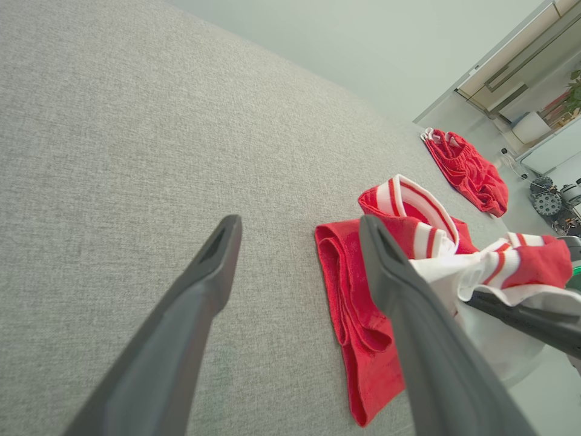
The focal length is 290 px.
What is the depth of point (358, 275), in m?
0.208
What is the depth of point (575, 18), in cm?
289.8
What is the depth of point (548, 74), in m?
3.405
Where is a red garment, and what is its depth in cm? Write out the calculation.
Pixel: (469, 171)
Edges: (429, 134), (506, 207)
Apparent size = √((506 - 429)² + (207 - 134)²) = 106 px
True size ≈ 18.5 cm
Depth = focal length · true size / apparent size = 290 · 18.5 / 106 = 50.6 cm
